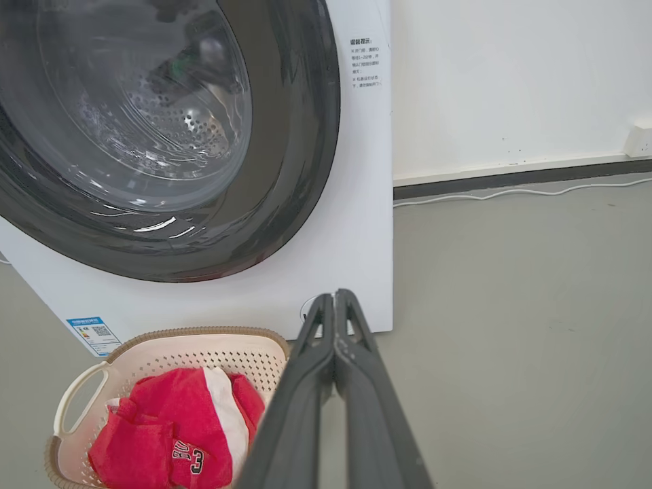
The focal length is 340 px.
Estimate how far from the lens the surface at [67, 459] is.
387 mm

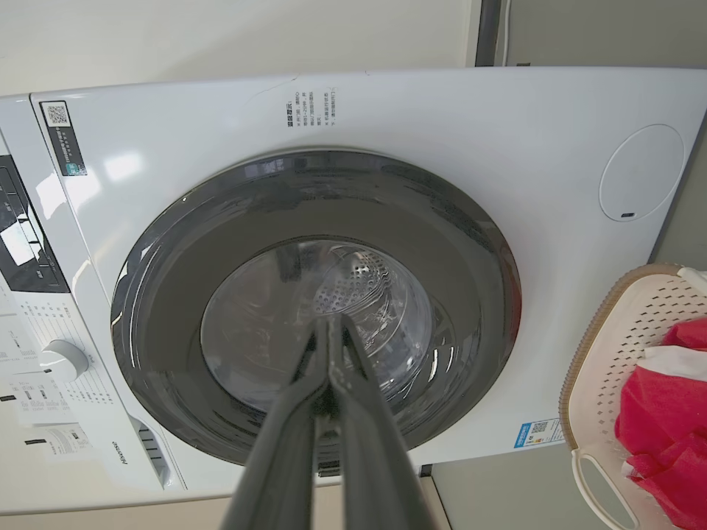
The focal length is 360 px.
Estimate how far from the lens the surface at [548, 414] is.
608 mm

